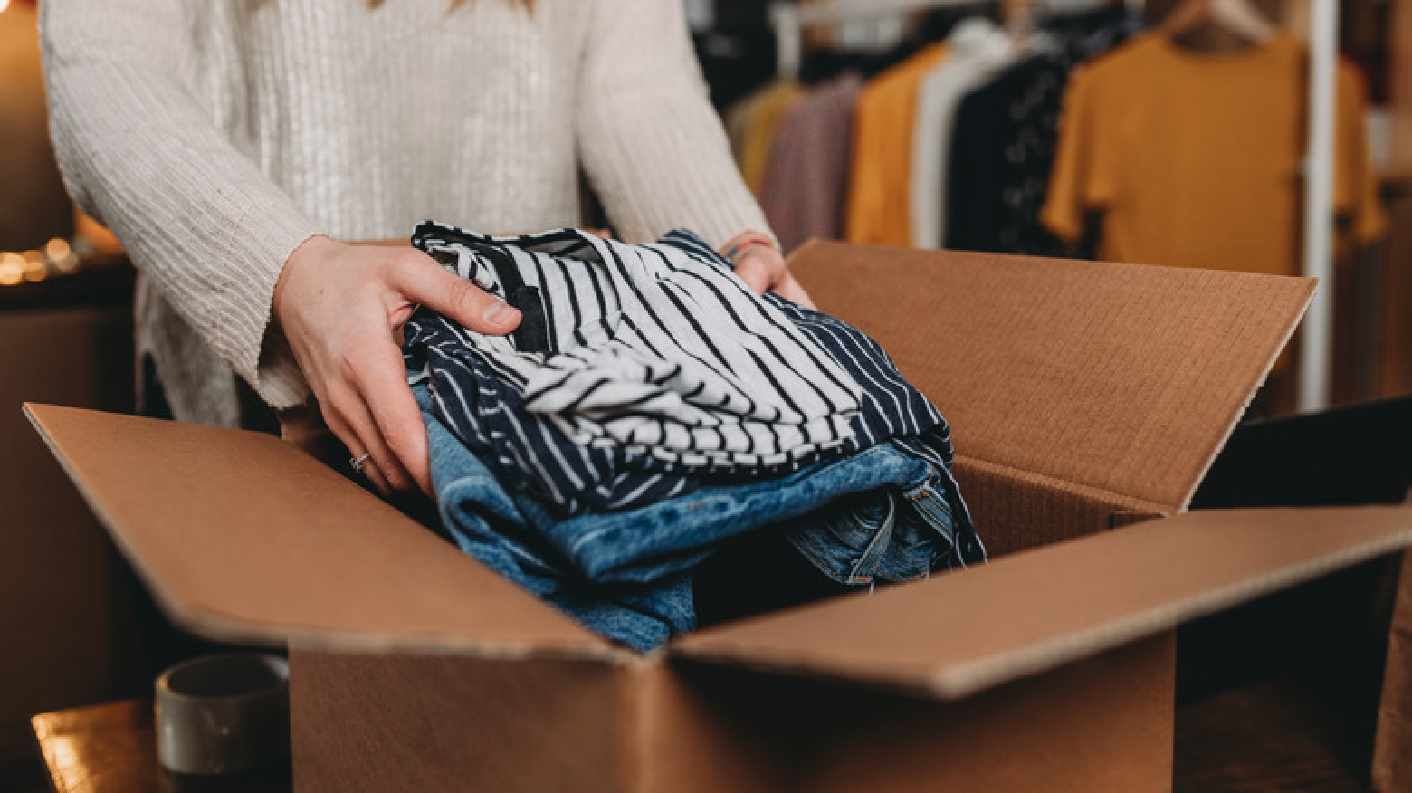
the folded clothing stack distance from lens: 879 mm
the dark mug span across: 82 mm
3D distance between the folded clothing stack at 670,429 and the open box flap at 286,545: 212 mm
